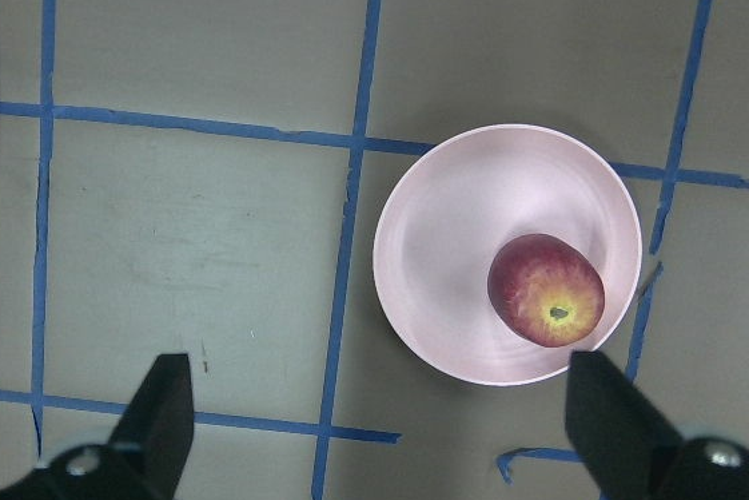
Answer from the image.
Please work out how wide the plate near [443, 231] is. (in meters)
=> 0.197
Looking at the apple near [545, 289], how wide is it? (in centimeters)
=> 8.2
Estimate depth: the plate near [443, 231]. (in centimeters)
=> 48.0
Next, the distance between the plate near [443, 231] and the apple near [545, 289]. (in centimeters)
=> 9.3
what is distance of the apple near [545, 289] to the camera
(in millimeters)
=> 417
